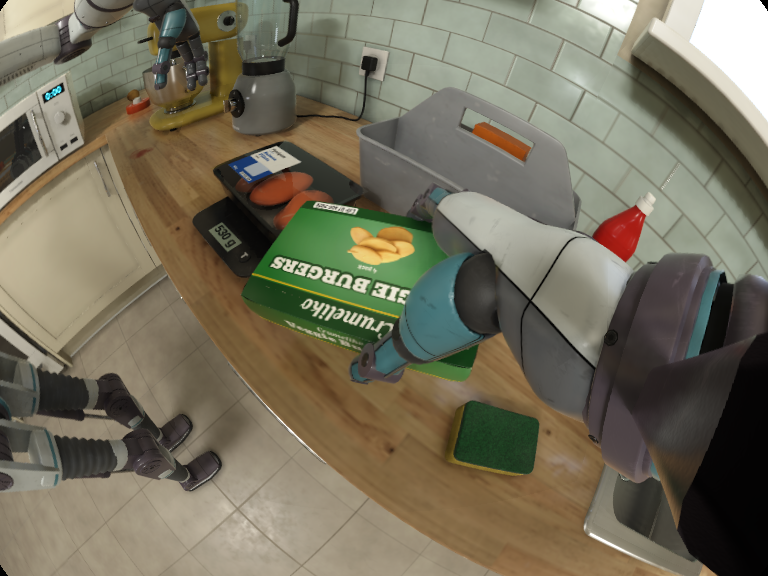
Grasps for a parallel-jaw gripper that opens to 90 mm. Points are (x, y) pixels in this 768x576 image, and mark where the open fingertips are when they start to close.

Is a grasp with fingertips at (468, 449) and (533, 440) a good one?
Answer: No

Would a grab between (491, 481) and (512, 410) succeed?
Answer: Yes

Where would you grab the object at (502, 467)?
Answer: [[481, 480], [491, 403]]

